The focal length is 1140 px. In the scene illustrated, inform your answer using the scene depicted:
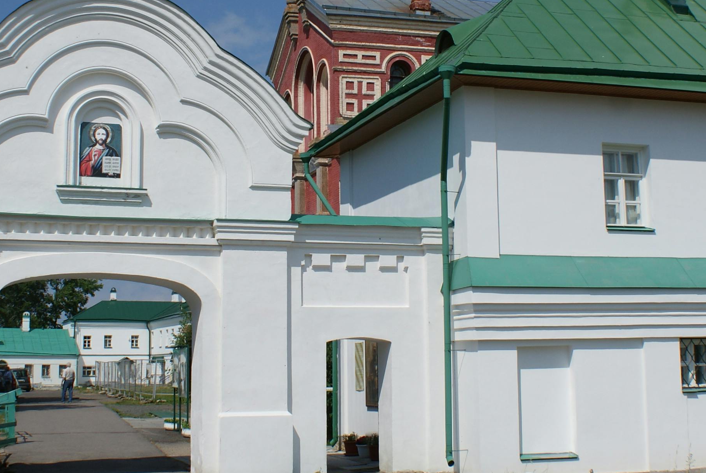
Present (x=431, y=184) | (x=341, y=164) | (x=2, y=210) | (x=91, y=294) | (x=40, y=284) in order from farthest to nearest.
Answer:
1. (x=91, y=294)
2. (x=40, y=284)
3. (x=341, y=164)
4. (x=431, y=184)
5. (x=2, y=210)

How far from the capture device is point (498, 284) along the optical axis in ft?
48.4

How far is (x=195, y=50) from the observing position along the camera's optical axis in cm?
1494

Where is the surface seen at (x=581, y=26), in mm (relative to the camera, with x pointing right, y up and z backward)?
(3467, 3185, -17105)

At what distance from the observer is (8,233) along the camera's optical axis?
13.9 meters

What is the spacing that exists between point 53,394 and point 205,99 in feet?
141

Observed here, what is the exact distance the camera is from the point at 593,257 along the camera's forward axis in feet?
51.7

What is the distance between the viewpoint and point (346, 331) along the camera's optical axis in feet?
50.5

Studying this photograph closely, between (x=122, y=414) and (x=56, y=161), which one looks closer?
(x=56, y=161)

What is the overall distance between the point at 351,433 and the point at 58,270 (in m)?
6.83

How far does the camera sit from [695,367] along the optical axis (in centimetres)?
1594

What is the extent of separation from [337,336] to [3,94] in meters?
5.28

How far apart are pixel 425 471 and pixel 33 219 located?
610 cm

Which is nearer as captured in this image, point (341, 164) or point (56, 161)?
point (56, 161)

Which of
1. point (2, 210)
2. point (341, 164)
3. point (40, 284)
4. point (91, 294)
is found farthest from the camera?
point (91, 294)

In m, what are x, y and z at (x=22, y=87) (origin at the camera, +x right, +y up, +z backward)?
(-4.10, 1.85, -14.11)

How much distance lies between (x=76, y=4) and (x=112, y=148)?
1.90 metres

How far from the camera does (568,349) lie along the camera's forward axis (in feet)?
49.9

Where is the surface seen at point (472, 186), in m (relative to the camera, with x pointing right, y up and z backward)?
(1.59, 0.67, -15.24)

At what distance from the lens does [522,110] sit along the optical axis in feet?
51.3

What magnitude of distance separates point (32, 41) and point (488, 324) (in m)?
6.80

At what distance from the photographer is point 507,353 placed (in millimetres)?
14832

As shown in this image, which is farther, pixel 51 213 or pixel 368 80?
pixel 368 80
